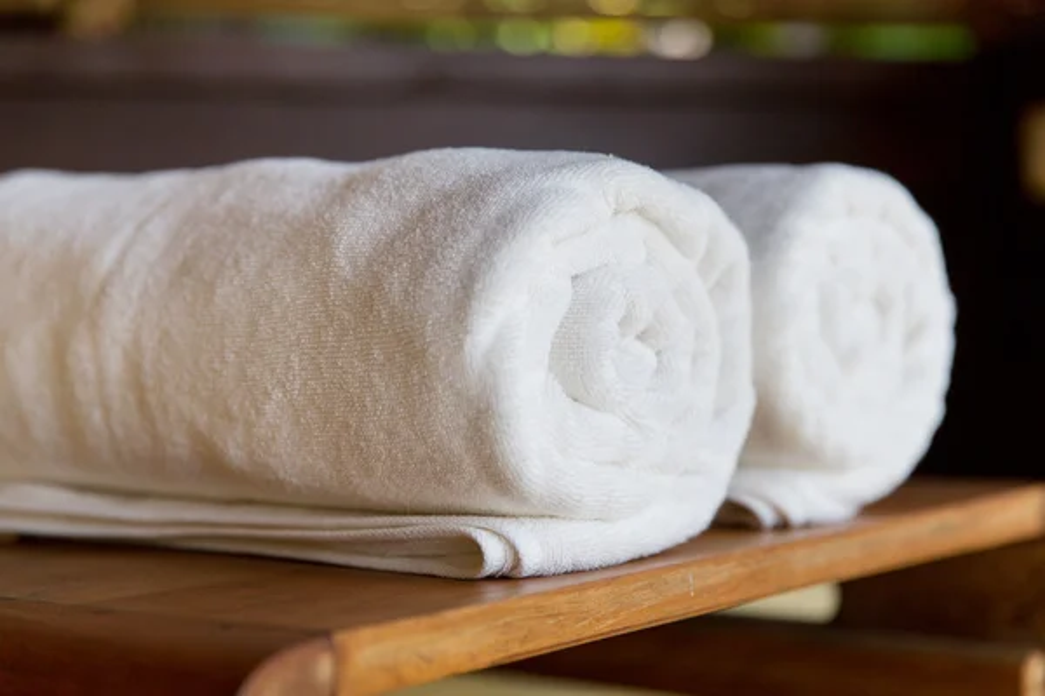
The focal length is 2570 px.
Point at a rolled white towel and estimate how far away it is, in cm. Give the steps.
Pixel: (836, 334)
Opposite edges: (829, 164), (840, 519)
Span in the image = sqrt((840 - 829)^2 + (519 - 164)^2) = 355 px
True span: about 12.5 cm
Depth = focal length * true span / span in the image = 2570 * 12.5 / 355 = 90.5 cm
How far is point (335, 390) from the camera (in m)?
0.76
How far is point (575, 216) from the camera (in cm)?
76.0
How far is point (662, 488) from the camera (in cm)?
79.8
